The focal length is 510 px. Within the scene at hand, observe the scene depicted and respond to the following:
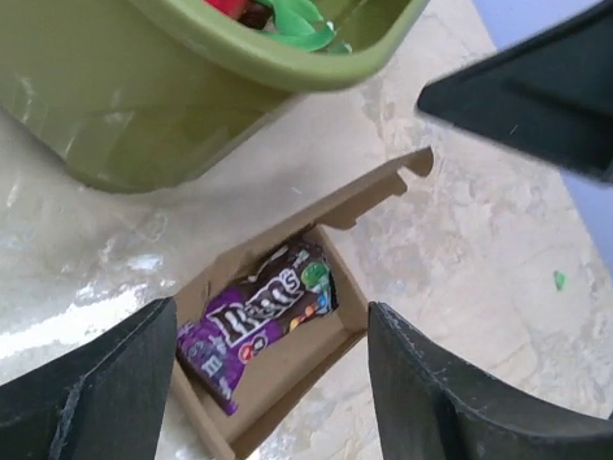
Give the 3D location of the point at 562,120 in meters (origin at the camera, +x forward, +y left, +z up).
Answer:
(0.187, -0.095, 0.040)

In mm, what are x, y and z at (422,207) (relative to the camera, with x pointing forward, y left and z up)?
(453, -103, 20)

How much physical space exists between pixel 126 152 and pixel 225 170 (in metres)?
0.115

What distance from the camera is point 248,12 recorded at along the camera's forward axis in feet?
0.940

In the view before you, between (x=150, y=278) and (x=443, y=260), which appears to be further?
(x=443, y=260)

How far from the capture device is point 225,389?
0.261 meters

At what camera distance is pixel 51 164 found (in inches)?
10.65

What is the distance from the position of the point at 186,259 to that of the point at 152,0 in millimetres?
185

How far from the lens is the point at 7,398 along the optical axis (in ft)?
0.251

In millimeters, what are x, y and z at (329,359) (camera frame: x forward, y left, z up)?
(326, -14, -83)

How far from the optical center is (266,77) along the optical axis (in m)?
0.157

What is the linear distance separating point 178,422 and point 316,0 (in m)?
0.343

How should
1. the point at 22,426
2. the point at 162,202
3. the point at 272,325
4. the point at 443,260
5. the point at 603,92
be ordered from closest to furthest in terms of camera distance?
the point at 22,426, the point at 603,92, the point at 272,325, the point at 162,202, the point at 443,260

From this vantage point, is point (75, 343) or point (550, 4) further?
point (550, 4)

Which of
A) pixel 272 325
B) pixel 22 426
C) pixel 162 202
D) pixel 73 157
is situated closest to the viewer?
pixel 22 426

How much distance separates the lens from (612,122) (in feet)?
0.583

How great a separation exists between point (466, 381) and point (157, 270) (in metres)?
0.229

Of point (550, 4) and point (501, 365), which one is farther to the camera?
point (550, 4)

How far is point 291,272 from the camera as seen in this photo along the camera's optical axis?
0.313 metres

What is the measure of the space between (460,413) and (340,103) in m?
0.386

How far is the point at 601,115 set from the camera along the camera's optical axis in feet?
0.584

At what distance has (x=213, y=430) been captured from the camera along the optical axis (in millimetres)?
251

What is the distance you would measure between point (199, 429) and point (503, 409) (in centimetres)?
21.2
